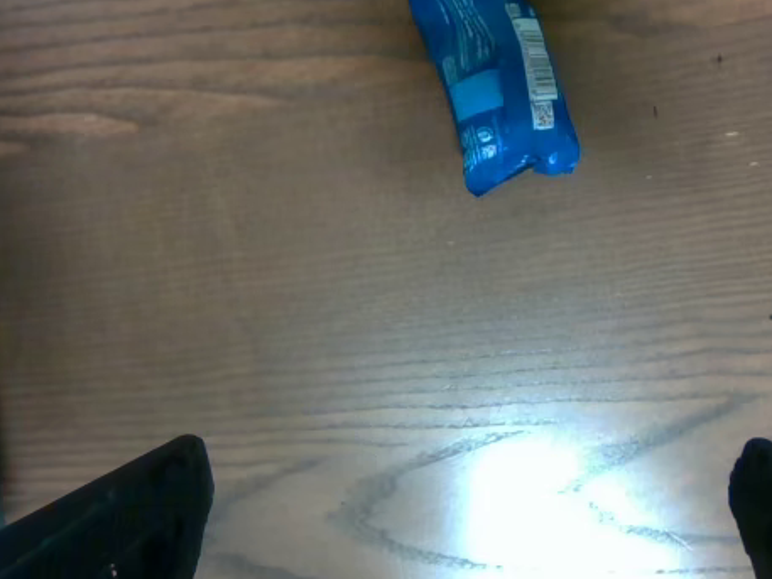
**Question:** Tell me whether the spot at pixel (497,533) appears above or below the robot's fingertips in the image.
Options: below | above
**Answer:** below

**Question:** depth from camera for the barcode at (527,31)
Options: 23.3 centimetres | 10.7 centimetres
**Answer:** 23.3 centimetres

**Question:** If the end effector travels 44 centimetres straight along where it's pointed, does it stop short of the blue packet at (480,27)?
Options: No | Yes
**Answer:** No

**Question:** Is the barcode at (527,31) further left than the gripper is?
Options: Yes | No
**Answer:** No

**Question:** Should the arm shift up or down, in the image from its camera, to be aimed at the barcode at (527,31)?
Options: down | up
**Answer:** up

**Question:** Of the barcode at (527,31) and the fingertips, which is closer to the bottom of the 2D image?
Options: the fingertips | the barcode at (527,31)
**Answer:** the fingertips

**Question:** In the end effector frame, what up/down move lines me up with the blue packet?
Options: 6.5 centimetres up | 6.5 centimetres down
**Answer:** 6.5 centimetres up

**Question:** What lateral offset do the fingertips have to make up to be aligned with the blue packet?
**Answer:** 0.6 centimetres right

